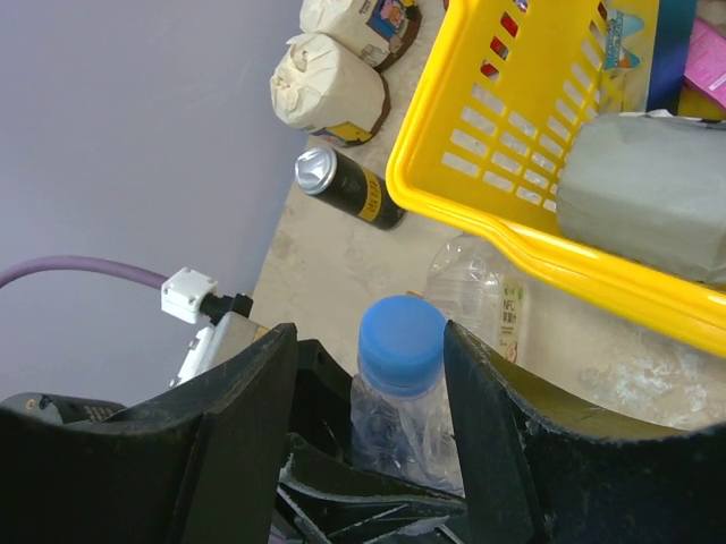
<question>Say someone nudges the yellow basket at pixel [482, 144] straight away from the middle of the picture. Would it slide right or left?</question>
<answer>right</answer>
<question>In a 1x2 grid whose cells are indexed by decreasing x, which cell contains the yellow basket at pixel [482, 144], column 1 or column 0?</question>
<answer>column 0</answer>
